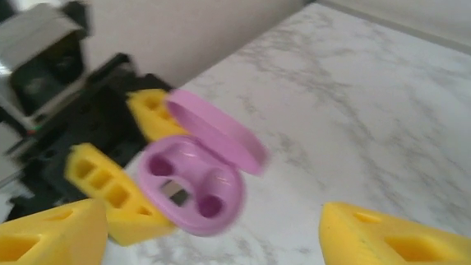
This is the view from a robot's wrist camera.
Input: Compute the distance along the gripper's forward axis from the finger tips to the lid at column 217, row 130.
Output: roughly 2.2 inches
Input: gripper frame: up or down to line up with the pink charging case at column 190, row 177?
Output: down
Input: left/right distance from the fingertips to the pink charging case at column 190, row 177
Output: 0.5 inches to the left
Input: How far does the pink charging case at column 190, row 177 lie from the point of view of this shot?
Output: roughly 6.2 inches
